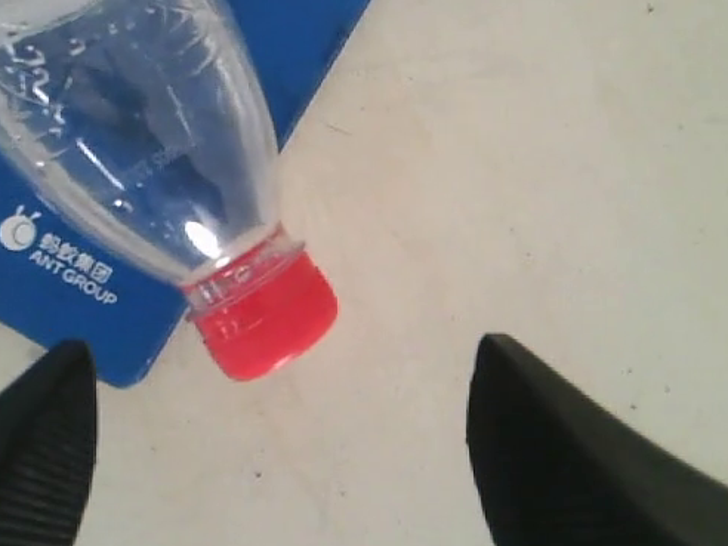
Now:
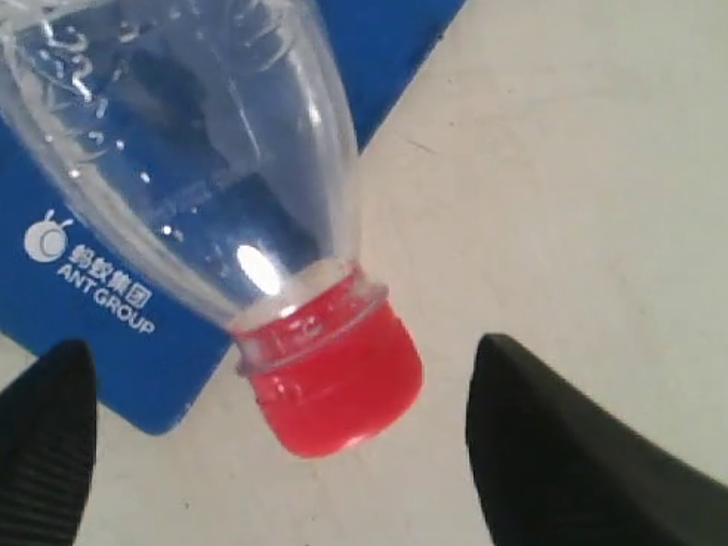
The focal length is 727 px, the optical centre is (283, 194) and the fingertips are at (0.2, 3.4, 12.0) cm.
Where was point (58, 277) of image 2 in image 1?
[30, 262]
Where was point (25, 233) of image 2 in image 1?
out of view
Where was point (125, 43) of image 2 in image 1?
[74, 56]
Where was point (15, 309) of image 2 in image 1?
out of view
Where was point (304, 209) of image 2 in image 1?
[232, 181]
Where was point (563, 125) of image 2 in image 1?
[456, 105]
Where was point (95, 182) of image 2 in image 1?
[58, 174]
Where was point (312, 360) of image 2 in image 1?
[244, 299]
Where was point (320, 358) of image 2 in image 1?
[250, 297]
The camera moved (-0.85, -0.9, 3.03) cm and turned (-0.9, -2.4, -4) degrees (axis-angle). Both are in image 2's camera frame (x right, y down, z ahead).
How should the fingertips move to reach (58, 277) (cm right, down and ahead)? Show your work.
In image 1: (30, 262)
Lens distortion: small
Without the rotation = (30, 262) rotated by (0.9, 2.4, 4) degrees = (60, 233)
Shift in y = 233 - 277 = -44 px
Pixels from centre = 233 - 194 = 39 px
Depth = (focal length × move down - pixels from centre × move ahead) / shift = (727 × (-0.9) - 39 × 3.03) / (-44) = (-654.3 - 118.17) / (-44) = -772.47 / (-44) = 17.6 cm
Right of the camera = (x - centre x) × depth / focal length = (58 - 283) × 17.6 / 727 = -5.4 cm
Down from the camera = (y - centre y) × depth / focal length = (277 - 194) × 17.6 / 727 = 2.0 cm
Offset = (right, down, depth) - fingertips = (-5.4, 2.0, 17.6) - (0.2, 3.4, 12.0) = (-5.6, -1.4, 5.6) cm
Between the fingers? no
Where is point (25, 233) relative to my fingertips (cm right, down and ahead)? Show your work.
In image 1: out of view, so can't triangulate
Depth ≈ 16.9 cm
Right of the camera = (x - centre x) × depth / focal length = (25 - 283) × 16.9 / 727 = -6.0 cm
Down from the camera = (y - centre y) × depth / focal length = (233 - 194) × 16.9 / 727 = 0.9 cm
Offset = (right, down, depth) - fingertips = (-6.0, 0.9, 16.9) - (0.2, 3.4, 12.0) = (-6.2, -2.5, 4.9) cm
Between the fingers? no
